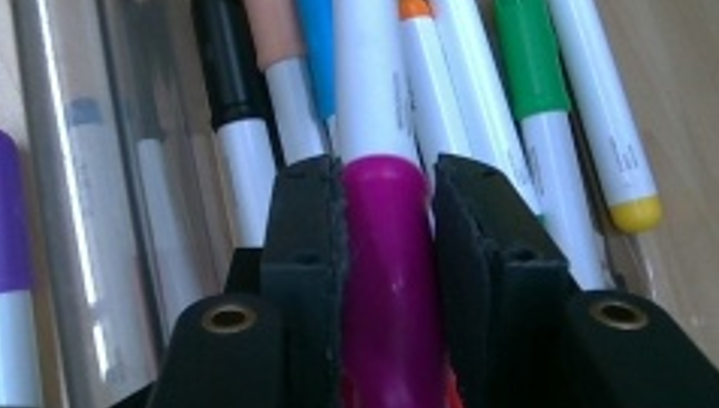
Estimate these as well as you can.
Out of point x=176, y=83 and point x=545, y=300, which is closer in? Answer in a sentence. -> Looking at point x=176, y=83 and point x=545, y=300, the camera sits closer to point x=545, y=300.
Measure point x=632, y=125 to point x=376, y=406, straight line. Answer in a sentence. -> The distance of point x=632, y=125 from point x=376, y=406 is about 15.2 cm.
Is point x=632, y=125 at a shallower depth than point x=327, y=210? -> no
